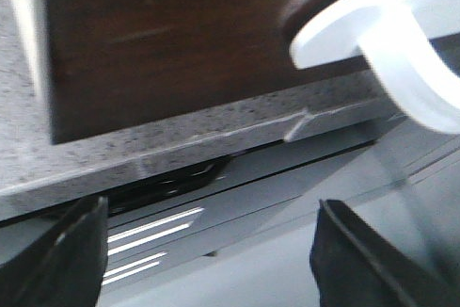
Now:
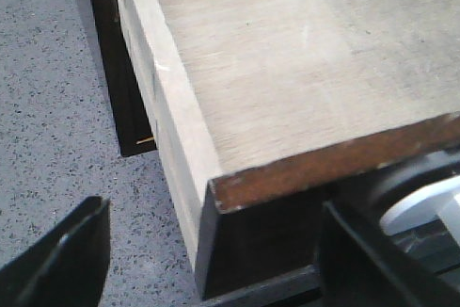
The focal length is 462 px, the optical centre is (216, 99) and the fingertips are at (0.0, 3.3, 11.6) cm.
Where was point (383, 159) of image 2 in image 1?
out of view
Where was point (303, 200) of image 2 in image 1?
out of view
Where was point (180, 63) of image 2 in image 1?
out of view
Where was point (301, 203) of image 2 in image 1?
out of view
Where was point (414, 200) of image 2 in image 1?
[339, 12]
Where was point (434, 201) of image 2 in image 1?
[359, 20]
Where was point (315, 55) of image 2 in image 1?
out of view
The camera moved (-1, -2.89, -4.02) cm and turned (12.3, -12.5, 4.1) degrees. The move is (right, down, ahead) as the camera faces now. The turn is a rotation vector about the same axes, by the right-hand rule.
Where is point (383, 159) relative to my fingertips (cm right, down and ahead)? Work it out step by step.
Same point in image 1: out of view, so can't triangulate
Estimated depth ≈ 11.5 cm
Right of the camera = (x - centre x) · depth / focal length = (383 - 216) · 11.5 / 462 = 4.2 cm
Down from the camera = (y - centre y) · depth / focal length = (159 - 99) · 11.5 / 462 = 1.5 cm
Offset = (right, down, depth) - fingertips = (4.2, 1.5, 11.5) - (0.0, 3.3, 11.6) = (4.2, -1.8, -0.1) cm
If I closed now, would that point be between the fingertips? no
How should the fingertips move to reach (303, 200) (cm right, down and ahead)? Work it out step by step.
Same point in image 1: out of view, so can't triangulate
Estimated depth ≈ 11.3 cm
Right of the camera = (x - centre x) · depth / focal length = (303 - 216) · 11.3 / 462 = 2.1 cm
Down from the camera = (y - centre y) · depth / focal length = (200 - 99) · 11.3 / 462 = 2.5 cm
Offset = (right, down, depth) - fingertips = (2.1, 2.5, 11.3) - (0.0, 3.3, 11.6) = (2.1, -0.8, -0.3) cm
If I closed now, would that point be between the fingertips? maybe
